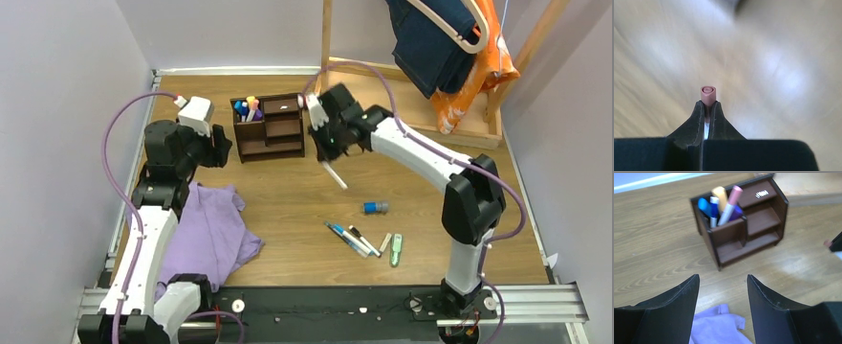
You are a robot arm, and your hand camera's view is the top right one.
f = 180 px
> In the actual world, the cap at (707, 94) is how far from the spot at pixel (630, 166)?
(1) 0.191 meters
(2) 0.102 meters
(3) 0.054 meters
2
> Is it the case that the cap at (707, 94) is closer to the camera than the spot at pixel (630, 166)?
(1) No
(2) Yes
1
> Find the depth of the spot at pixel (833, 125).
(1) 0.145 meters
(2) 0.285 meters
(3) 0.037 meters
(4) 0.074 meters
2
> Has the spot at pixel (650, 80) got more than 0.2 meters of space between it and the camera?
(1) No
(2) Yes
2
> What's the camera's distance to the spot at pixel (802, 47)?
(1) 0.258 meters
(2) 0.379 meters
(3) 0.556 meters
1
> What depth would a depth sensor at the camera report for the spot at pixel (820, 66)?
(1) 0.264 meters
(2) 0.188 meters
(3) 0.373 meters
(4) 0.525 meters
1
